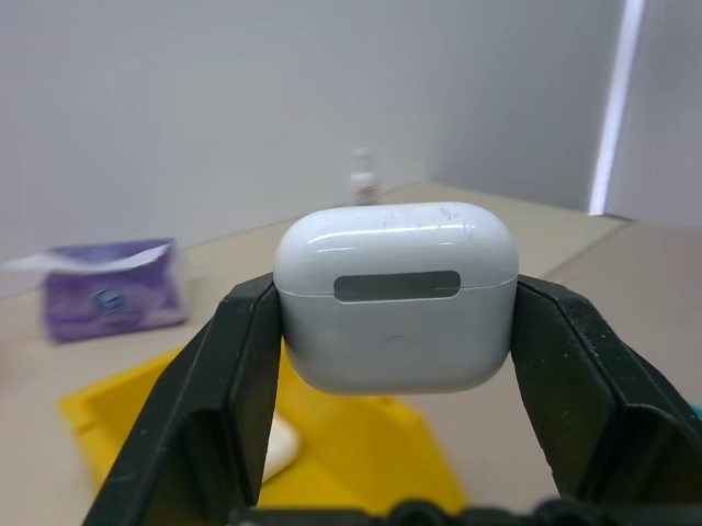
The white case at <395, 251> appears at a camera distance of 82 mm.
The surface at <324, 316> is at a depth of 86 mm.
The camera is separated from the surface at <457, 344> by 88 mm.
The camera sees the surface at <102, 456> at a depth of 198 mm.
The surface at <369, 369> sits 91 mm from the camera.
